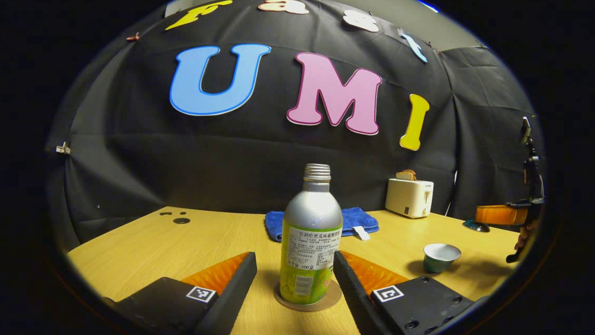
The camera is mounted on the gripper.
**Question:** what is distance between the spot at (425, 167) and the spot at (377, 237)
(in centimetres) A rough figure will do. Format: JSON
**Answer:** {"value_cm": 61}

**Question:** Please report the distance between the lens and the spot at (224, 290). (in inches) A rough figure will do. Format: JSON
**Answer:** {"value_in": 3}

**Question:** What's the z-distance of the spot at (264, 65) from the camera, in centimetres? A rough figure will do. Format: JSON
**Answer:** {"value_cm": 48}

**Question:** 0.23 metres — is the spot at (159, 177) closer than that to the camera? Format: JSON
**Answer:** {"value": false}

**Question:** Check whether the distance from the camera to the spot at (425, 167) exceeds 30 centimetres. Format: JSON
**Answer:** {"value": true}

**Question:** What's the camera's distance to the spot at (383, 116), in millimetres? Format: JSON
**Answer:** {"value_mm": 618}

